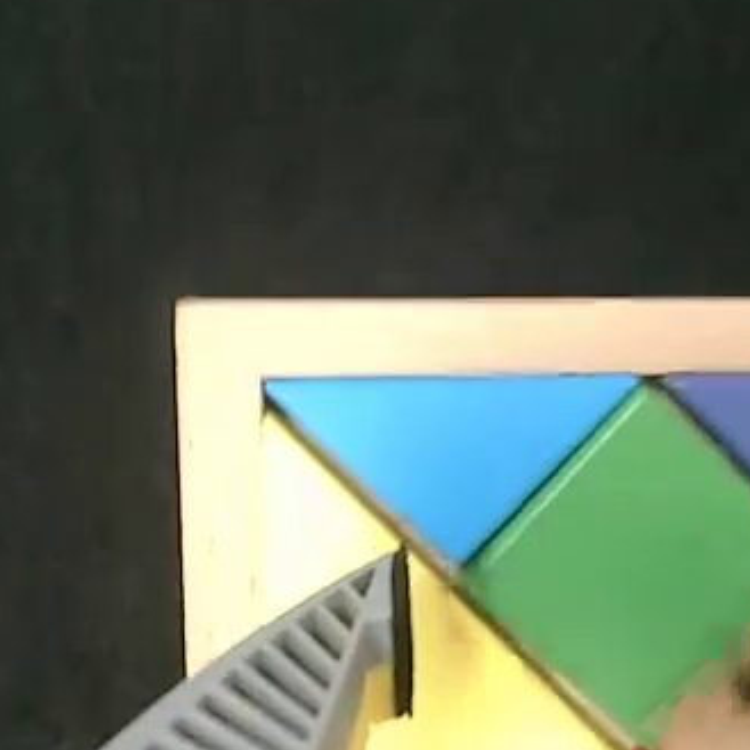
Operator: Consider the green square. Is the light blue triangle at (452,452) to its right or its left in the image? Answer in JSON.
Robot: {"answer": "left"}
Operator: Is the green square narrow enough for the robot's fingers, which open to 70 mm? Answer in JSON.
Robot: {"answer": true}
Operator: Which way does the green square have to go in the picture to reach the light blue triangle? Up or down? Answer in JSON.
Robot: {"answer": "up"}
